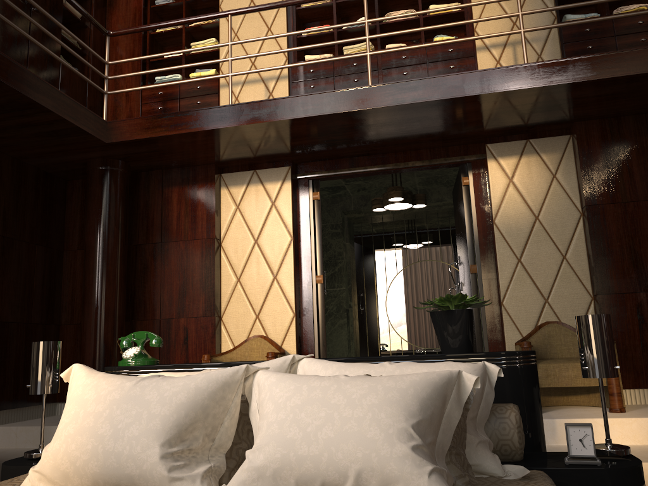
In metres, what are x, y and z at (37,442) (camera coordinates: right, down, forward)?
(-1.89, 1.31, 3.70)

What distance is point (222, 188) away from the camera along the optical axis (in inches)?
179

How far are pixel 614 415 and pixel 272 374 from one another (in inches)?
101

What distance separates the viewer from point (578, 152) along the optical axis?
3903 mm

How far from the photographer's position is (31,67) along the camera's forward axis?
4.19m

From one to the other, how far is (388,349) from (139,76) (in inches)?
142

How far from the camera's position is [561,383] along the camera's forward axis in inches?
131

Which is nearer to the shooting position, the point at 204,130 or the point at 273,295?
the point at 204,130

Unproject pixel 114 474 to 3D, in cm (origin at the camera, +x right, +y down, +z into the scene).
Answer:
(-45, 49, 119)

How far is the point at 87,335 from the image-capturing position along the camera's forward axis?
4.05 m

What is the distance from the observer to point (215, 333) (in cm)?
425

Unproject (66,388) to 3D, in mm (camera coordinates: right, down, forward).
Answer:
(-2033, 1153, 4434)

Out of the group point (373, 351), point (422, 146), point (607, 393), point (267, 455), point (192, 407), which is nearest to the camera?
point (267, 455)

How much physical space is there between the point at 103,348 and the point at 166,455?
3.13m

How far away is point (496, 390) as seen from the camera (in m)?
1.75

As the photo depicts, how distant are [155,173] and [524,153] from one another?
2886 millimetres

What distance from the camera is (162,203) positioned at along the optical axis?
4.55 meters

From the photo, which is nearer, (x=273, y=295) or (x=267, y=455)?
(x=267, y=455)

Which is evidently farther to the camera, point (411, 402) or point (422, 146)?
point (422, 146)

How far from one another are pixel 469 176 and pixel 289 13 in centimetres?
210

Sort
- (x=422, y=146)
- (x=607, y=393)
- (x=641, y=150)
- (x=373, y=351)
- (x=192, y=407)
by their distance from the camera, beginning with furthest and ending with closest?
(x=373, y=351)
(x=422, y=146)
(x=641, y=150)
(x=607, y=393)
(x=192, y=407)

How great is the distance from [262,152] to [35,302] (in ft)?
6.85

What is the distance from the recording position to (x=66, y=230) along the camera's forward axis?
4693 millimetres
